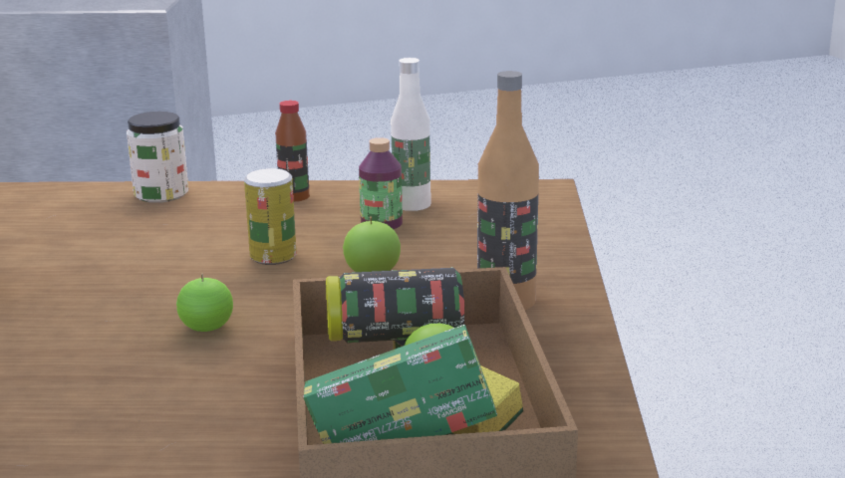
Query: Please report the distance between the lens and point column 760, row 341. Give it in m. Digits only.
Result: 2.90
Query: Between the box seen at column 403, row 392 and the bottle seen at column 509, row 194, which is further from where the shot was taken?
Result: bottle
Query: Is it the case that point column 534, row 265 is closer to the camera than point column 691, row 49? (yes/no)
Result: Yes.
Query: Point column 604, row 194 and point column 485, row 340: which of them is farther from the lens?
Result: point column 604, row 194
Query: Of point column 10, row 435 and point column 45, row 307, which is a longer way from the camera?
Result: point column 45, row 307
Query: Tell me the distance between the bottle seen at column 509, row 194 and point column 534, row 265. Give it in m. Digits only.
Result: 0.11
